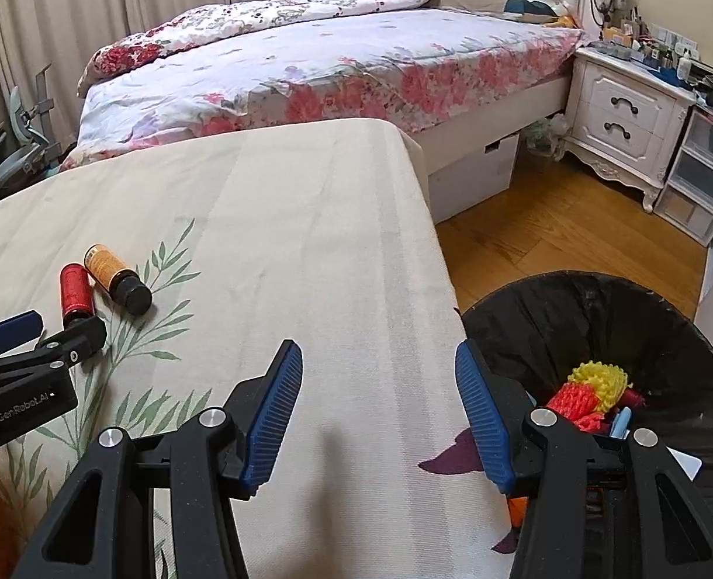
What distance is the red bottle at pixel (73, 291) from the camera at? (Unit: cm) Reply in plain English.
17.1 centimeters, roughly.
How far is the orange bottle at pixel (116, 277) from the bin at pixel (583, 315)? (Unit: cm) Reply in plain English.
Best guess: 35.9 centimeters.
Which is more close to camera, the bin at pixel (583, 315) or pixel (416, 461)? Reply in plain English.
Pixel (416, 461) is the nearer one.
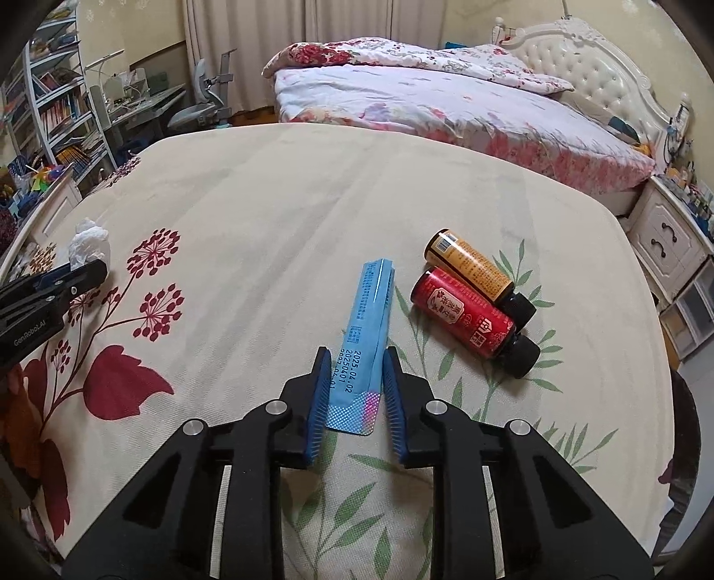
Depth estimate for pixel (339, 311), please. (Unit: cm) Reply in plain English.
About 14.5 centimeters from the camera.
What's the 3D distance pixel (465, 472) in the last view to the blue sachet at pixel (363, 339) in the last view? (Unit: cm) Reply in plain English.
Estimated: 8.0 centimeters.
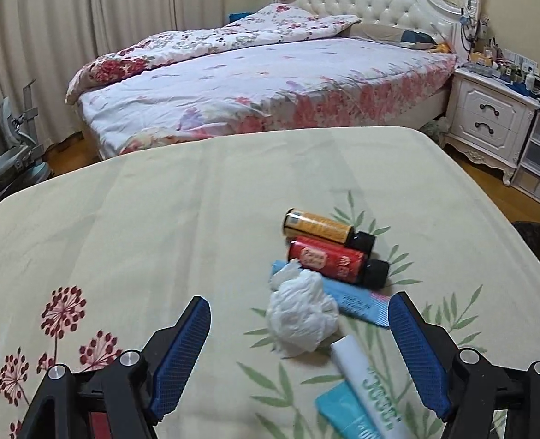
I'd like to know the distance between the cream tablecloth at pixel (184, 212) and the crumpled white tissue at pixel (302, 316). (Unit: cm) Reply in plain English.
Straight line: 16.6 centimeters.
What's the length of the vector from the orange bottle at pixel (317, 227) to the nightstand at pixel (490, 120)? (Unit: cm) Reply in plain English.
approx 160.0 centimeters
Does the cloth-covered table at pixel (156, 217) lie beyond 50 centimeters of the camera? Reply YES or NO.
NO
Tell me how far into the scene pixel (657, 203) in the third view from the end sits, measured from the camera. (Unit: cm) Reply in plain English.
About 108.9 centimeters.
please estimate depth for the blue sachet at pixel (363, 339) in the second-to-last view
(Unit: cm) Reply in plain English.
It's roughly 12.4 centimeters from the lens.
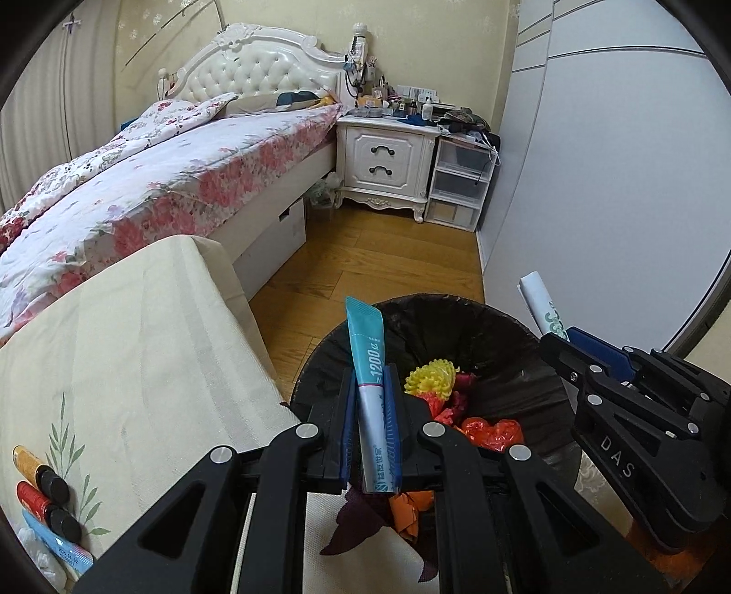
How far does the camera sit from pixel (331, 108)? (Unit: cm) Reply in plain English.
123.9 centimeters or so.
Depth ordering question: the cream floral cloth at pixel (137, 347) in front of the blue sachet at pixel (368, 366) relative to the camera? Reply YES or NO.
NO
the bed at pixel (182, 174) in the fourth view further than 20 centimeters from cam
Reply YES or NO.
YES
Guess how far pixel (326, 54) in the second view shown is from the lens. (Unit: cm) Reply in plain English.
The depth is 78.6 centimeters.
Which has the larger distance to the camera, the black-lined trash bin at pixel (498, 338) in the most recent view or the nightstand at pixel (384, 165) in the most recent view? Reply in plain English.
The nightstand is the more distant one.
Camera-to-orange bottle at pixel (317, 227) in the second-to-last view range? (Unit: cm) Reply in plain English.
Maybe 20.8 centimeters.
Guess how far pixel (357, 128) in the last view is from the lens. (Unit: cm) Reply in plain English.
That's 122.7 centimeters.
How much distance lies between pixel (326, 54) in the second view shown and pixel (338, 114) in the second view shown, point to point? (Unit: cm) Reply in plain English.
It's about 82.4 centimeters.
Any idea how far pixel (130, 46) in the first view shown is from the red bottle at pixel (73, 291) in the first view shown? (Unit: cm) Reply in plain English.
I get 116.5 centimeters.
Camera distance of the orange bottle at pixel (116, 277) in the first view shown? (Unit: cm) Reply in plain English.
It's 17.9 centimeters away.
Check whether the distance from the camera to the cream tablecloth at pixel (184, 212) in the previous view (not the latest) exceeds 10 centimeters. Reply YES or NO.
YES
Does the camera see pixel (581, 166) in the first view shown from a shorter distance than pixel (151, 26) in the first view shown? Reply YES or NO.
YES
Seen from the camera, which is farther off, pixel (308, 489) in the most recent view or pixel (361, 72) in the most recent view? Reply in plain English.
Pixel (361, 72) in the most recent view is more distant.
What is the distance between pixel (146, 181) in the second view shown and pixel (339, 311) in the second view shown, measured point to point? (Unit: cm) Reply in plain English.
32.4 centimeters
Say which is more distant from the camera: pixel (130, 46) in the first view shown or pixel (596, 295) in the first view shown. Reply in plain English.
Pixel (130, 46) in the first view shown, I'd say.
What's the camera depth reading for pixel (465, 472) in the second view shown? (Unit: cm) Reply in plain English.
Its depth is about 5.0 centimeters.
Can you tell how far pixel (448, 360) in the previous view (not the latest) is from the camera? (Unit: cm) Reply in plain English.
Looks like 6.5 centimeters.
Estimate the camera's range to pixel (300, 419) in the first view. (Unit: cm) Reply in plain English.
Somewhere near 14.4 centimeters.
